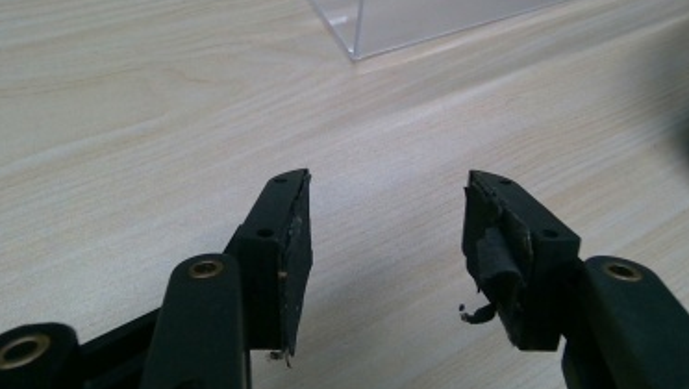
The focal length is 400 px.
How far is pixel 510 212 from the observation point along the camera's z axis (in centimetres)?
7.8

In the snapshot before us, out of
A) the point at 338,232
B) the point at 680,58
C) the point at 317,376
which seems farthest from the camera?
the point at 680,58

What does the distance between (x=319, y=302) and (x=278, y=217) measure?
5.7cm

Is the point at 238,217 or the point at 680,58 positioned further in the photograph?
the point at 680,58

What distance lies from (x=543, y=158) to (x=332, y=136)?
88 mm

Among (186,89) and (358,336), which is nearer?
(358,336)

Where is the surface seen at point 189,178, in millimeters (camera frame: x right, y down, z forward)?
(-56, -6, 146)

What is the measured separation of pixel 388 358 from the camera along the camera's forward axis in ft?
0.397

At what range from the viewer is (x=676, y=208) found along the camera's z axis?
15.6cm

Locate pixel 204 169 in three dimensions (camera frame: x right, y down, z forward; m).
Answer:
(-0.051, -0.009, 0.149)

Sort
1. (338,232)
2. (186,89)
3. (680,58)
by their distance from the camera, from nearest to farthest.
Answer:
(338,232), (186,89), (680,58)

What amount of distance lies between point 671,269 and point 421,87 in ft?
0.387

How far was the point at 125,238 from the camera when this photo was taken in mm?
133

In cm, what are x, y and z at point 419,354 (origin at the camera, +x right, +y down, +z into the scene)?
(2.3, 4.8, 12.2)

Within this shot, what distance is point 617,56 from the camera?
19.9cm

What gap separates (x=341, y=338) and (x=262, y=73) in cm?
11.5

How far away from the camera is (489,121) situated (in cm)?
17.1

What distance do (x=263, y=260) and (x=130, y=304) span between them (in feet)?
0.241

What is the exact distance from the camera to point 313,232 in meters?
0.139

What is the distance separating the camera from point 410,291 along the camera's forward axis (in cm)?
13.2

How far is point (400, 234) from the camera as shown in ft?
0.465

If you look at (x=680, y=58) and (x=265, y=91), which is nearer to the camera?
(x=265, y=91)

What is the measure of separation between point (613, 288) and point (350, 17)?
0.569 ft
